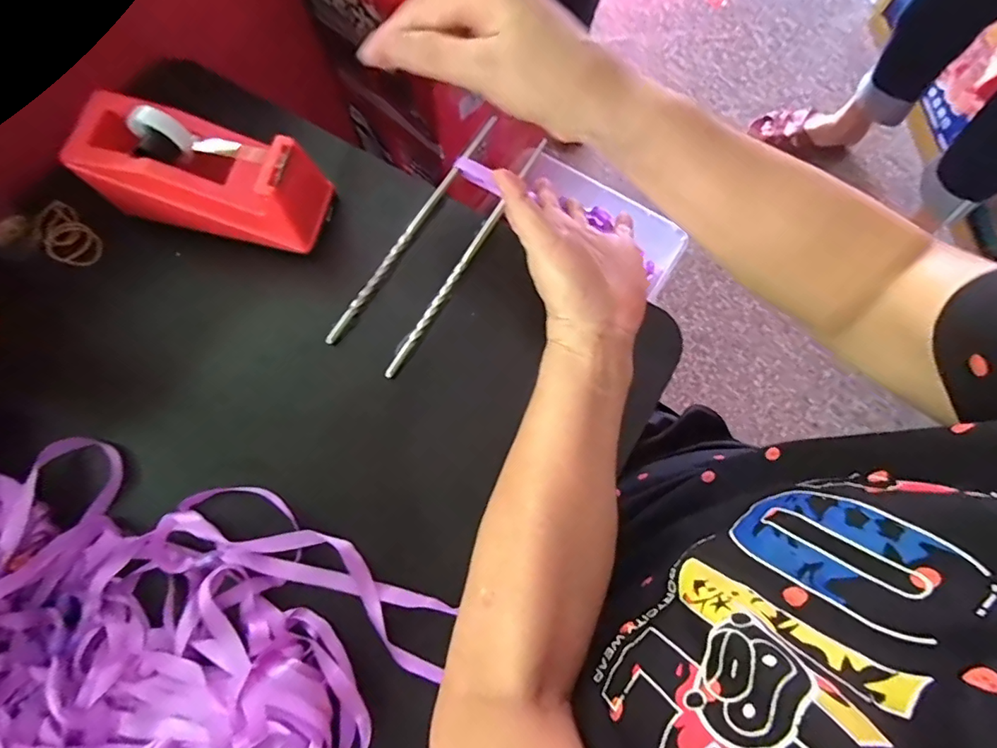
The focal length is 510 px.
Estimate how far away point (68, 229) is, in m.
0.39
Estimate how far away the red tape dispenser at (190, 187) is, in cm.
35.2
